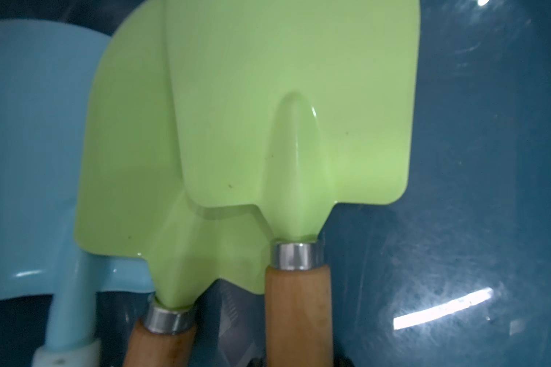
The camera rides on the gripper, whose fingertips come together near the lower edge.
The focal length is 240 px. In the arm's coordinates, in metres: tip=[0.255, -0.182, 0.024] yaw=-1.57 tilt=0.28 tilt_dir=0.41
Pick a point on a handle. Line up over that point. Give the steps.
Handle: at (298, 340)
Spot straight below the gripper: (304, 350)
Error right in the image ≈ 0.001 m
Error up in the image ≈ 0.018 m
Image right, in the arm's axes = (cos(yaw), sin(yaw)) = (cos(-1.57), sin(-1.57)) = (0.001, -1.000)
Image up, in the arm's axes = (-sin(yaw), cos(yaw)) = (1.000, 0.001)
Move = error right × image right + error up × image up = 0.001 × (0.001, -1.000) + 0.018 × (1.000, 0.001) = (0.018, -0.001) m
Target = tip + move = (0.255, -0.182) + (0.018, -0.001) = (0.273, -0.183) m
Distance to move = √(0.018² + (-0.001)²) = 0.018 m
Lined up before moving (within 0.02 m)? 0.018 < 0.02, so yes
